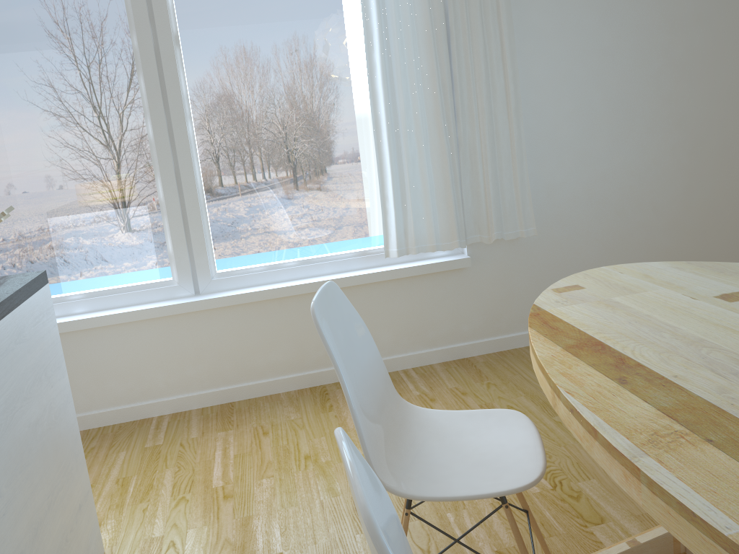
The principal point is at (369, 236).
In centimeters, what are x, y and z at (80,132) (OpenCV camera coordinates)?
(-132, -48, 291)

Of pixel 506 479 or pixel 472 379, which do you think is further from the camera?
pixel 472 379

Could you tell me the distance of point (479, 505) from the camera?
2104mm

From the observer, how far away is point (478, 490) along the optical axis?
1.39 meters

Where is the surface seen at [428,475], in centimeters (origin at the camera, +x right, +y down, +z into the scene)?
(14, 56, 150)

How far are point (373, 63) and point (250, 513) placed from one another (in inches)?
78.7

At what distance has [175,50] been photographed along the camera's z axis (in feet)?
9.61

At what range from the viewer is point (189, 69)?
9.74 ft

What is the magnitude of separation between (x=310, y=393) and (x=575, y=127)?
6.27 feet

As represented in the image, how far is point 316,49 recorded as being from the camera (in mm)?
3069

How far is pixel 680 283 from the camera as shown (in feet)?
5.98

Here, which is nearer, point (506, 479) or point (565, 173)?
point (506, 479)

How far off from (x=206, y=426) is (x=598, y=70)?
261cm

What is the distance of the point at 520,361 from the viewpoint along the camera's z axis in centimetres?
324

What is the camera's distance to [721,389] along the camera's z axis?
1169 millimetres

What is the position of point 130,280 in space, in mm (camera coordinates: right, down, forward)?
(-1145, 212, 3057)

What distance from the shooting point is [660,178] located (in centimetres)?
345

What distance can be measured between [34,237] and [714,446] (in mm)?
2867

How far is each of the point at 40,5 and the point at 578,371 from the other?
8.92 feet

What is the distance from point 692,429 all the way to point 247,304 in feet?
7.67

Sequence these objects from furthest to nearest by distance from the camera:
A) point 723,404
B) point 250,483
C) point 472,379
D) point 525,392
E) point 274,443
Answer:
1. point 472,379
2. point 525,392
3. point 274,443
4. point 250,483
5. point 723,404

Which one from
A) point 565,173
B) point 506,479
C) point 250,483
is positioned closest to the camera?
point 506,479
